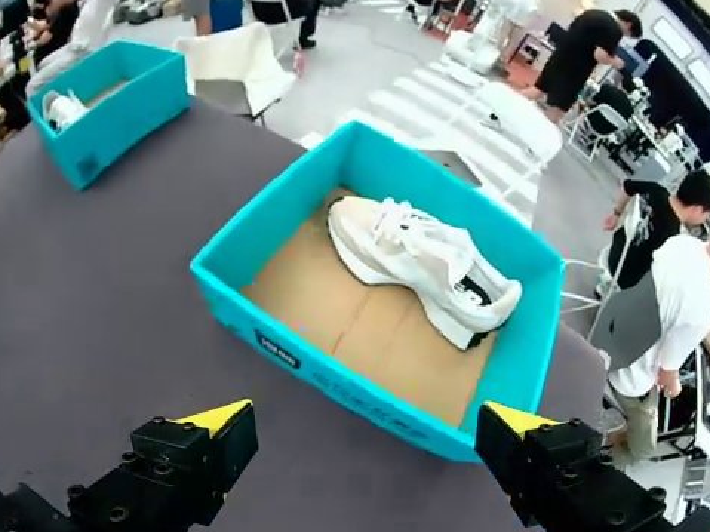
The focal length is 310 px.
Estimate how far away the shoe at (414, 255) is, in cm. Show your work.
Actual span ~ 27.5 cm
Edges: (335, 201), (506, 319)
Span in pixels = sqrt((506 - 335)**2 + (319 - 201)**2) = 208 px
Depth = focal length * actual span / span in pixels = 310 * 27.5 / 208 = 41.0 cm
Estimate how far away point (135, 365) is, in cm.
31.6
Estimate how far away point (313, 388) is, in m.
0.37
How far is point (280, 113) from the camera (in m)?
1.70
